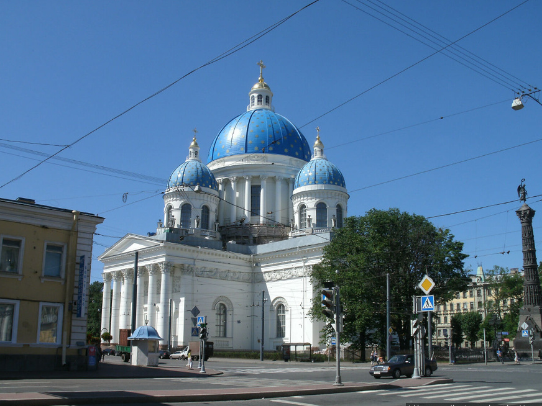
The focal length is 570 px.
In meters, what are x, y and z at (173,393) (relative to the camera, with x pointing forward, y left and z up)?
(16.60, 2.85, -5.60)

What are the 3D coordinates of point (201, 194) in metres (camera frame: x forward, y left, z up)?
(64.78, 7.91, 0.96)

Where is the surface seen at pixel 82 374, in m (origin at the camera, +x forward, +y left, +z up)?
(26.10, 8.68, -7.88)

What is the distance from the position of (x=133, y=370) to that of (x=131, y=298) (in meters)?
32.2

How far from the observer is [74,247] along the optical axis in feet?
96.0

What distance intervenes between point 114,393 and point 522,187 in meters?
46.9

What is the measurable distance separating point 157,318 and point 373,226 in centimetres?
2444

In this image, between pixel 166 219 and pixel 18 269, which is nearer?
pixel 18 269

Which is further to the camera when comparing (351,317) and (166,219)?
(166,219)

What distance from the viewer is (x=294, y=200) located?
2544 inches

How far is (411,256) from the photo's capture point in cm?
4554

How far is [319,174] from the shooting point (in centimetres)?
6365

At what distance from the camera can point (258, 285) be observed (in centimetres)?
6382

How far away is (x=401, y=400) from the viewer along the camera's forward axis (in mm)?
15960

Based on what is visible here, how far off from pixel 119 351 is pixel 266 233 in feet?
75.6

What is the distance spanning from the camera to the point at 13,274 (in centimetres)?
2690

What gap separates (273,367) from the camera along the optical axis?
3712 cm

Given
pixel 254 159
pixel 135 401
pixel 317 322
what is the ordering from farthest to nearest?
pixel 254 159, pixel 317 322, pixel 135 401

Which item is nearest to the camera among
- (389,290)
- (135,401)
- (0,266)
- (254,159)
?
(135,401)

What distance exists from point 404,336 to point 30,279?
30.1 m

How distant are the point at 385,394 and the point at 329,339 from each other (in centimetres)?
3124

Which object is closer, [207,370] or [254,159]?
[207,370]

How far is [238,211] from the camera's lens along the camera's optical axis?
231ft
